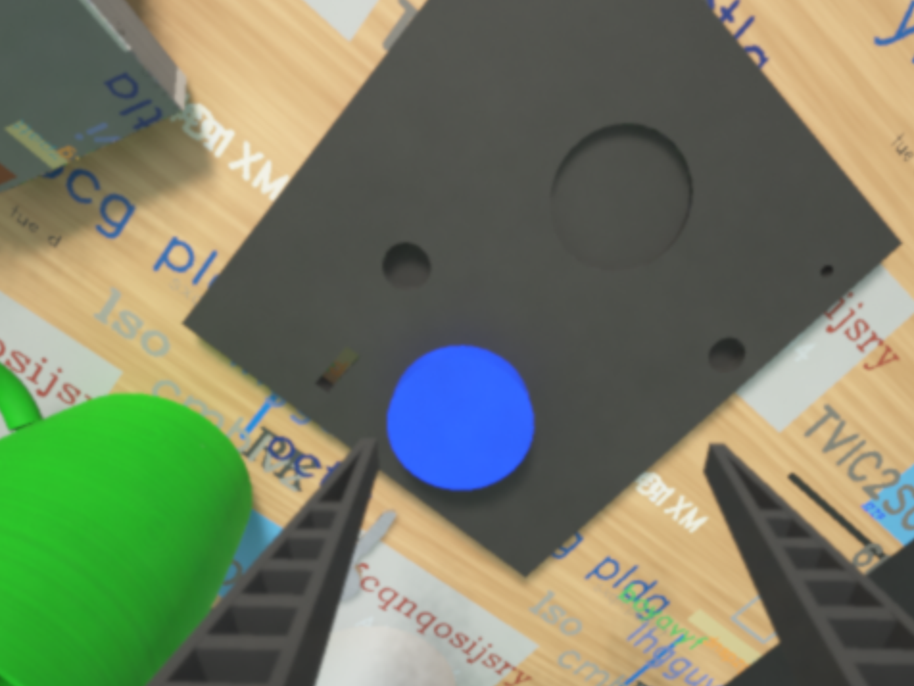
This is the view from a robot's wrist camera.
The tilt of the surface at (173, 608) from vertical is 2 deg.
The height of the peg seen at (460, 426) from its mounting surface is 13 millimeters.
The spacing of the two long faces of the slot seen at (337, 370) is 6 millimeters.
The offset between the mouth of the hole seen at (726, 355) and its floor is 7 millimeters.
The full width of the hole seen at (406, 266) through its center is 17 millimeters.
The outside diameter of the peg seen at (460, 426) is 53 millimeters.
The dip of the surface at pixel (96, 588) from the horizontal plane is 89 deg.
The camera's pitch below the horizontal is 72 deg.
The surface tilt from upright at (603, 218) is 90 deg.
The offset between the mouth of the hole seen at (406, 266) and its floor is 7 millimeters.
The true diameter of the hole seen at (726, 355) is 14 millimeters.
